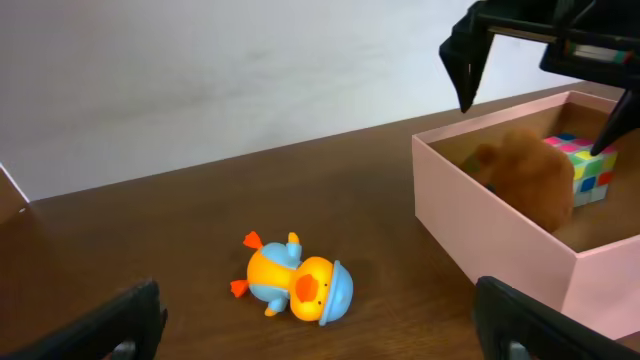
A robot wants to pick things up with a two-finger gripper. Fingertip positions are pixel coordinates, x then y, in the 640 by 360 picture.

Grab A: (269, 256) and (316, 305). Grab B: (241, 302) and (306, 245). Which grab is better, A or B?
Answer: B

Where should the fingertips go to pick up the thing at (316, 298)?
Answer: [[255, 320], [325, 256]]

